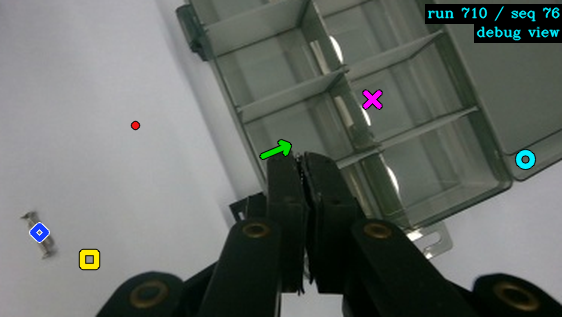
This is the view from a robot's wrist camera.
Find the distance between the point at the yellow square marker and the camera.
197 mm

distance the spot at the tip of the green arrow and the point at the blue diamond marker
165 mm

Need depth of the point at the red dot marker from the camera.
207 mm

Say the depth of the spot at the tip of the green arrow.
216 mm

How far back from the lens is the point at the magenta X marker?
224 mm

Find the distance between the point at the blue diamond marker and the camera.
194 mm

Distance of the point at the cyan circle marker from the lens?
218 mm

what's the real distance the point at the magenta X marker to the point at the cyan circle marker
107 mm

